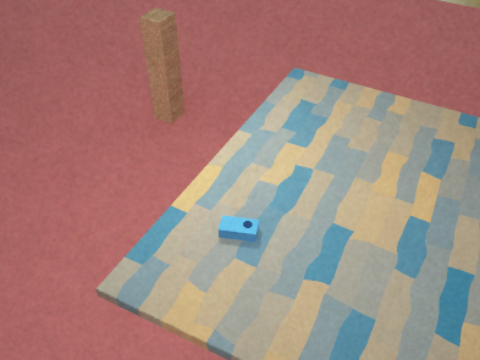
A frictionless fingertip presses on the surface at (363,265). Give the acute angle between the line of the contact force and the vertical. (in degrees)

About 0°.

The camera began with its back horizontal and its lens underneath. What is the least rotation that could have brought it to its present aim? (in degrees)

About 48°.

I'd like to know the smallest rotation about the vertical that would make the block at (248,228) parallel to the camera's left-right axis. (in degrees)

About 9°.

